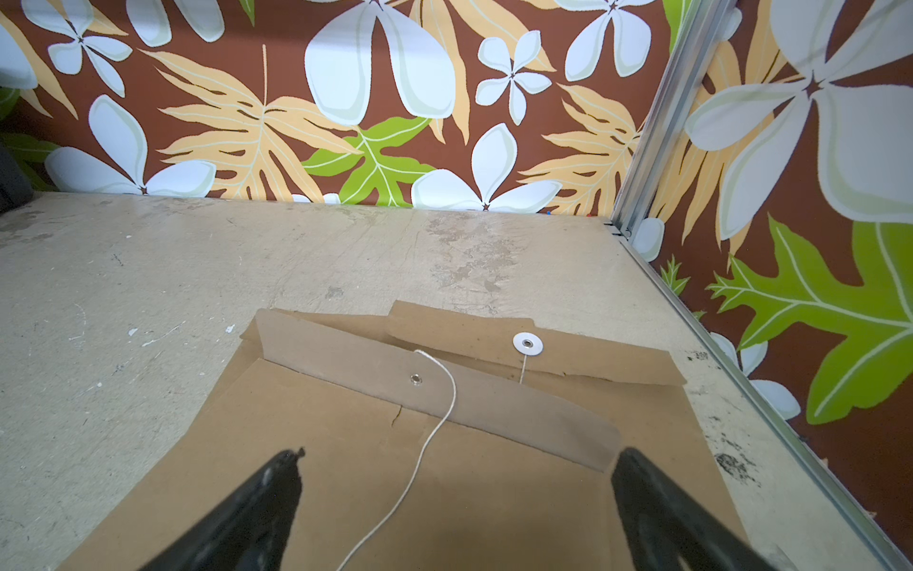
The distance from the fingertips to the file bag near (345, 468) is 11.8 cm.
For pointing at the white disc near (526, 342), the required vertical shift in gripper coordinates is down.
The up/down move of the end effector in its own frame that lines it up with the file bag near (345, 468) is 8.1 cm down.
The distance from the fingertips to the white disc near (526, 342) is 18.2 cm.
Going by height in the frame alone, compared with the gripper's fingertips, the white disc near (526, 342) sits higher.
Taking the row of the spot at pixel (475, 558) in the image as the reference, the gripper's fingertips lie above it.
